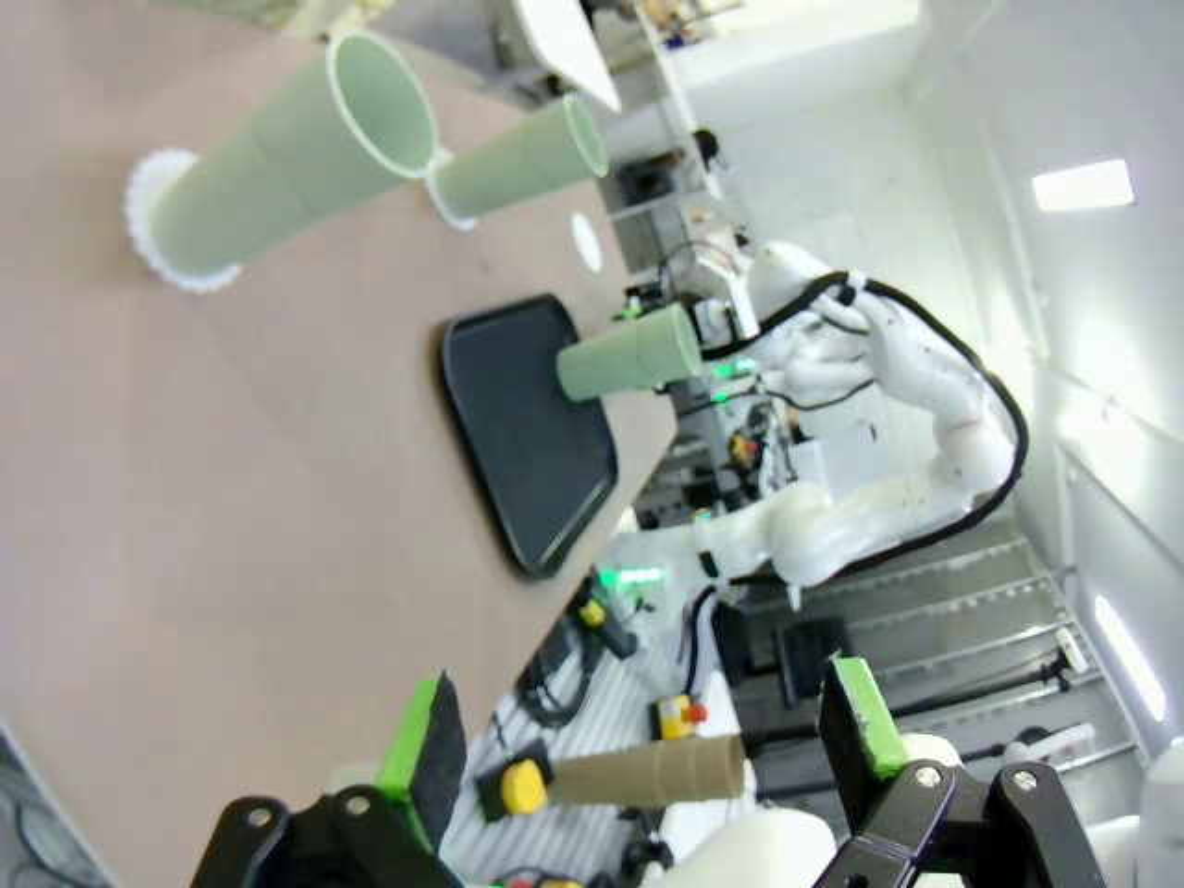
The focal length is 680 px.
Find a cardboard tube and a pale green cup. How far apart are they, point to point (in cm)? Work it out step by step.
Cardboard tube: pixel (696, 768), depth ≈ 76.1 cm
Pale green cup: pixel (642, 352), depth ≈ 76.5 cm
Difference in the image plane ≈ 50.5 cm
Depth difference = 76.5 - 76.1 = 0.4 cm
Distance = √(difference in the image plane² + depth difference²) = √(50.5² + 0.4²) = 50.5 cm
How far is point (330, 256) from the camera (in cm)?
47.4
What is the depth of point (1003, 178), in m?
3.384
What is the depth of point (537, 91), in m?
3.654
